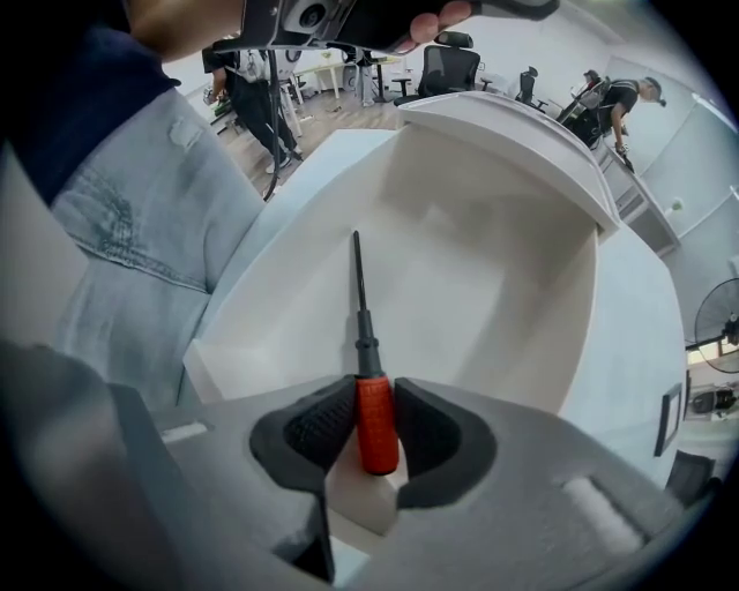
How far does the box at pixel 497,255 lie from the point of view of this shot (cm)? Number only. 12.8
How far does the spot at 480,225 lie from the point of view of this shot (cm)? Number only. 13.9
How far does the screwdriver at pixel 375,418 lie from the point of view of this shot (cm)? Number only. 9.7
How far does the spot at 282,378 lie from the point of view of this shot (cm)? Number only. 11.8
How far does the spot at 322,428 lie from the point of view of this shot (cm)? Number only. 7.1
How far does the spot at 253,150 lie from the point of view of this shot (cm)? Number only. 150.8
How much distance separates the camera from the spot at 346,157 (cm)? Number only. 22.2
